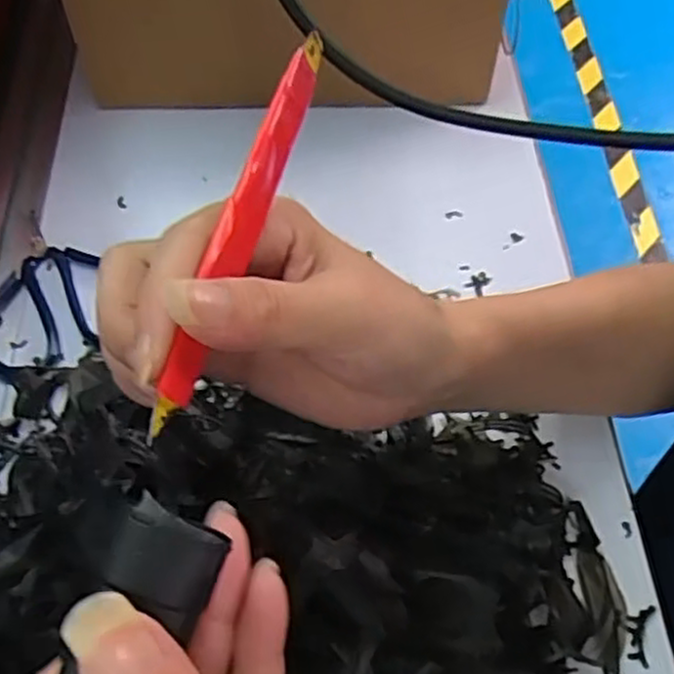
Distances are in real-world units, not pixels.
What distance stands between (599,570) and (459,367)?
13.6 centimetres

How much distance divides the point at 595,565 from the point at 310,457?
0.13 metres

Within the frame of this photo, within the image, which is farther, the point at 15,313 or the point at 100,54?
the point at 100,54

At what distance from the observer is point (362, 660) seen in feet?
0.80

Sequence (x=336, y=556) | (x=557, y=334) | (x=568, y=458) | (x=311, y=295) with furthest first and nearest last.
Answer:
1. (x=568, y=458)
2. (x=557, y=334)
3. (x=336, y=556)
4. (x=311, y=295)

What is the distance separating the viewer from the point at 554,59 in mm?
1810

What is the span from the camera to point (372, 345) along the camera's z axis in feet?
0.71

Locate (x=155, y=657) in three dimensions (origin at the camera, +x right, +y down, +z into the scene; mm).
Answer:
(-32, 57, 128)

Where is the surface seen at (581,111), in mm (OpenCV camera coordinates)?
(527, -480, 1689)

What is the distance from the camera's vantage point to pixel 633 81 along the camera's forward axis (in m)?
1.69

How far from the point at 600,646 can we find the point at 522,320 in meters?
0.13

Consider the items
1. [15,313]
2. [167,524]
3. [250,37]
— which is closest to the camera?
[167,524]

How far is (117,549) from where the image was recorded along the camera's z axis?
0.14m

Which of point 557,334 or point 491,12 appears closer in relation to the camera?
point 557,334

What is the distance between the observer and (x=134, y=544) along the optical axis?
0.457ft

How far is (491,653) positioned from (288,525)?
8.3 cm

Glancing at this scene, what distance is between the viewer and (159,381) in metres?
0.19

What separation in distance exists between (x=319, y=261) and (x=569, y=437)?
0.620ft

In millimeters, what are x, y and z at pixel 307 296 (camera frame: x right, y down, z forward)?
(-8, -10, 206)

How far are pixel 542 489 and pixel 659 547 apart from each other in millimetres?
66

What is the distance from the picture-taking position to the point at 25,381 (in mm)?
372

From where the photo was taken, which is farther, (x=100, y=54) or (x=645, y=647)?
(x=100, y=54)

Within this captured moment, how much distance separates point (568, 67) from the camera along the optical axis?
1789mm
